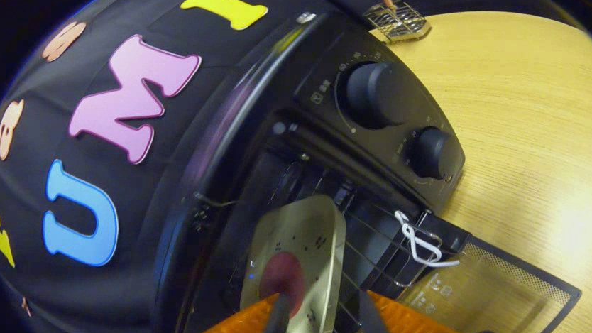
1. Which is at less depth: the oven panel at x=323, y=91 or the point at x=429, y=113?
the oven panel at x=323, y=91
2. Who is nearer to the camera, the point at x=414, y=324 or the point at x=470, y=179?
the point at x=414, y=324
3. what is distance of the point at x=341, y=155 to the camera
11.7cm
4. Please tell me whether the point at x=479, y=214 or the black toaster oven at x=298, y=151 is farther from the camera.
the point at x=479, y=214
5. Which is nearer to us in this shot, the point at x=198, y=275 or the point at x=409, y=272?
the point at x=198, y=275
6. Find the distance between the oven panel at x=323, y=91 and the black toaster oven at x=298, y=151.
3.4cm
